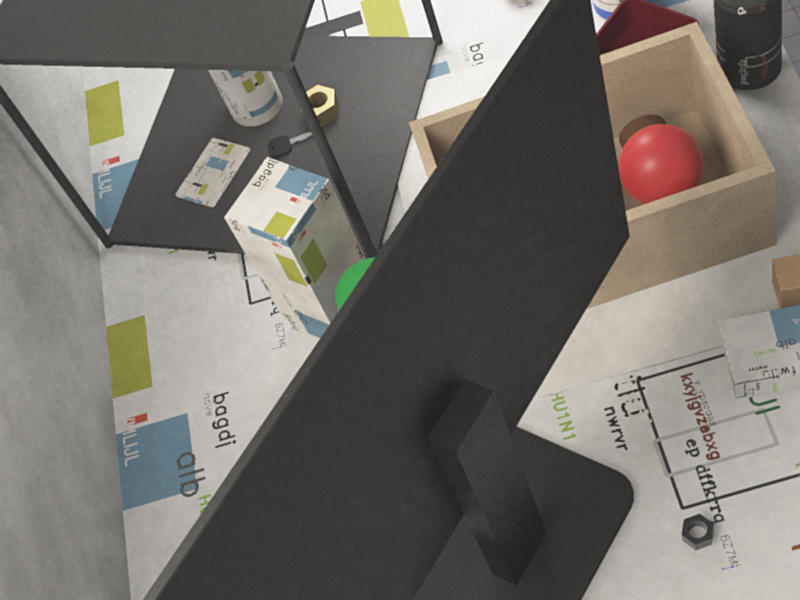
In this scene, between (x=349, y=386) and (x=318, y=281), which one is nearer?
(x=349, y=386)

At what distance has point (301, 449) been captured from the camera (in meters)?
0.85

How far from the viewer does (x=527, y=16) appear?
1576mm

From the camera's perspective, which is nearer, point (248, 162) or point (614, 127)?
point (614, 127)

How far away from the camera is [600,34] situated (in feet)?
4.85

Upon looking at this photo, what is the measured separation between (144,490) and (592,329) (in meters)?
0.47

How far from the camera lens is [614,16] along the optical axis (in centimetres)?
148.8

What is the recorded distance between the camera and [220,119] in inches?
62.63

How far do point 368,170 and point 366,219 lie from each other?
0.07 m

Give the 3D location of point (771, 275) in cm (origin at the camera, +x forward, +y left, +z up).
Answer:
(132.0, -35.7, 2.4)

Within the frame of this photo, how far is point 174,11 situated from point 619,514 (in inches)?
23.89

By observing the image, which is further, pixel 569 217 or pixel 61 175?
pixel 61 175

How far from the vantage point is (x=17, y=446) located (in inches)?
44.87

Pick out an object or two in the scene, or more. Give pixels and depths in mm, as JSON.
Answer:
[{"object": "key", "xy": [285, 144], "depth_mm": 1542}]

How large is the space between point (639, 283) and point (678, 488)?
0.697 feet

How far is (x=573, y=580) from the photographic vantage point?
3.927ft

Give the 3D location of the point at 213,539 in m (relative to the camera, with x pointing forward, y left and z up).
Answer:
(0.794, 0.108, -0.139)

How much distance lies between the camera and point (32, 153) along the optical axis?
55.50 inches
